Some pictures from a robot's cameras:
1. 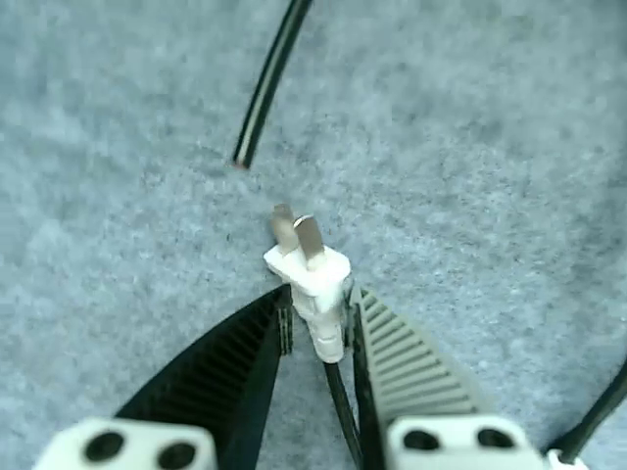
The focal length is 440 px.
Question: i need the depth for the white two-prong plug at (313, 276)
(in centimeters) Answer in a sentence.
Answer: In this image, the depth of the white two-prong plug at (313, 276) is roughly 12.5 cm.

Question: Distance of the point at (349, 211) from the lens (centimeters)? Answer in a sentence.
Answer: The estimated depth of the point at (349, 211) from the camera is 13.3 cm.

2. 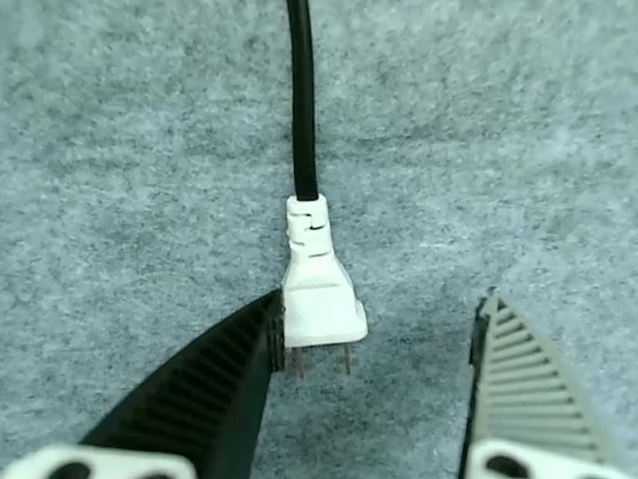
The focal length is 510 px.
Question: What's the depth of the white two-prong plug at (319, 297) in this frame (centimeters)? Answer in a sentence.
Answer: Looking through the camera, the white two-prong plug at (319, 297) is about 12.1 cm away.

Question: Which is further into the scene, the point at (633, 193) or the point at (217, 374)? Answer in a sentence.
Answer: Ranking the point at (633, 193) and the point at (217, 374) by depth, the farther comes out as the point at (633, 193).

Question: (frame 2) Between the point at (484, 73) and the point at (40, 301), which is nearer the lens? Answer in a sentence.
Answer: Measured from the camera, the closer of the point at (40, 301) and the point at (484, 73) is the point at (484, 73).

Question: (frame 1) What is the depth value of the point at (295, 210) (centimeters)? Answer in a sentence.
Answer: The distance from the camera to the point at (295, 210) is 13.3 cm.

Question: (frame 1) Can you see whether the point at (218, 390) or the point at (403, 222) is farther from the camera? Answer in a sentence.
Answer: From the camera's viewpoint, the farther of the point at (218, 390) and the point at (403, 222) is the point at (403, 222).

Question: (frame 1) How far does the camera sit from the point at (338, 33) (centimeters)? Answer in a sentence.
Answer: In camera coordinates, the point at (338, 33) has a depth of 11.5 cm.

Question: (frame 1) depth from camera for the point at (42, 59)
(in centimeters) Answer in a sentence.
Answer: In camera coordinates, the point at (42, 59) has a depth of 11.7 cm.

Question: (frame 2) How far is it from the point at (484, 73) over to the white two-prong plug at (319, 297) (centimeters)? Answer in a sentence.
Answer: The actual distance between the point at (484, 73) and the white two-prong plug at (319, 297) is close to 6.2 cm.

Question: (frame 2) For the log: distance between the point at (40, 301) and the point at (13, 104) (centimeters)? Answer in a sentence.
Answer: The estimated distance from the point at (13, 104) to the point at (40, 301) is 5.2 cm.

